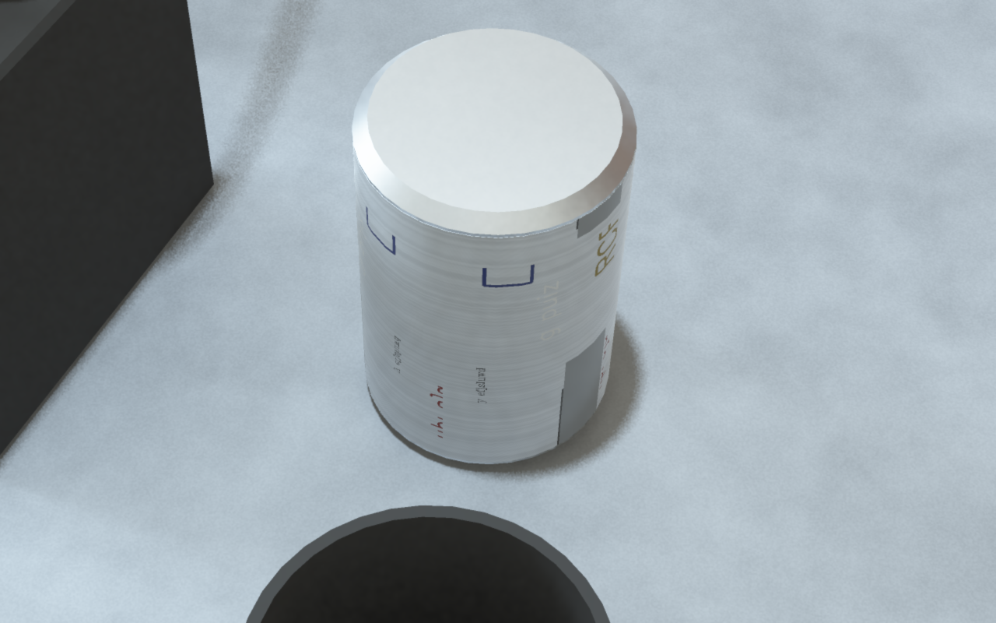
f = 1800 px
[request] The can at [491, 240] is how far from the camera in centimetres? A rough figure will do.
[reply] ~45 cm
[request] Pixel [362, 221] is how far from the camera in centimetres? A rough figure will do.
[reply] ~48 cm
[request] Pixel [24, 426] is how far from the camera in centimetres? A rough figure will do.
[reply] ~53 cm
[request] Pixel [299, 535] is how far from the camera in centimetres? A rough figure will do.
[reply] ~51 cm
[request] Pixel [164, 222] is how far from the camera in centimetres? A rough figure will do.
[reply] ~57 cm
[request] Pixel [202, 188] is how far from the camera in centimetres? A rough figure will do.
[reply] ~59 cm
